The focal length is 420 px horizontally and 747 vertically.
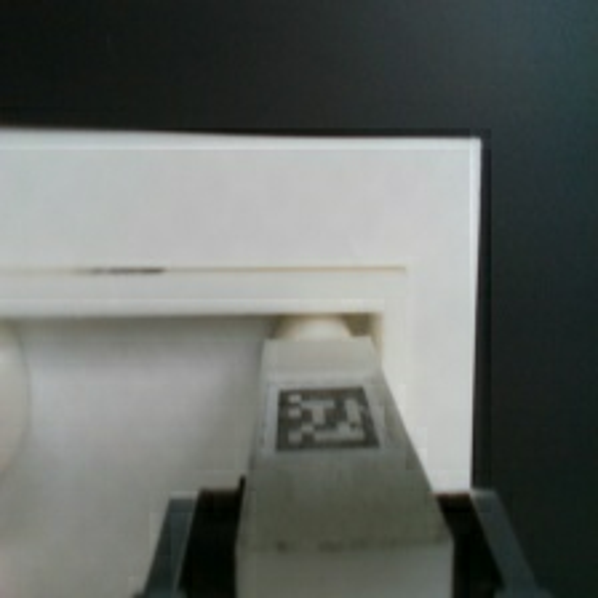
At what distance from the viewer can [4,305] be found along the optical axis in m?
0.120

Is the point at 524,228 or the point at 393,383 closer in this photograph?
the point at 393,383

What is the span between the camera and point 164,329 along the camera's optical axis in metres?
0.145

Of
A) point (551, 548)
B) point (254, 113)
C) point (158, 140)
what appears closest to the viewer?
point (158, 140)

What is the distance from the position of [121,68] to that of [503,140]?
12.9cm

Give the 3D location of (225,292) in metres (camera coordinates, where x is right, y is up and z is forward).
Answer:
(-0.022, 0.000, 0.119)

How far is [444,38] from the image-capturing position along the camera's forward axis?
14.1 centimetres

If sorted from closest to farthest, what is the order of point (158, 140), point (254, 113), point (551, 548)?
point (158, 140) < point (254, 113) < point (551, 548)

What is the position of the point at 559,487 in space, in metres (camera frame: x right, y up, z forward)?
(0.097, -0.041, 0.160)

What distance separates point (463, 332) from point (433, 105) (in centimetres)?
4.7

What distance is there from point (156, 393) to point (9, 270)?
48mm

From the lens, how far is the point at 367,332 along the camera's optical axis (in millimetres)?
127

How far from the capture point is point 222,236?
117 mm

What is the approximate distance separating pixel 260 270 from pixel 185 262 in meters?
0.021

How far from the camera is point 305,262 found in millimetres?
119

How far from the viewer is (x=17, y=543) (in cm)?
15.1

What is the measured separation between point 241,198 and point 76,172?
45 mm

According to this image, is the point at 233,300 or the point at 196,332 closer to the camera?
the point at 233,300

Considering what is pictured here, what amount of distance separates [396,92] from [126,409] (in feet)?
0.365

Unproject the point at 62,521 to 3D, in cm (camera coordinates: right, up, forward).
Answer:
(-8.6, -4.6, 15.1)

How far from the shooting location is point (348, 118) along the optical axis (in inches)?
5.60

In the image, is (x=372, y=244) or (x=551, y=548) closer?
(x=372, y=244)

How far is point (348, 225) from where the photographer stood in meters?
0.119
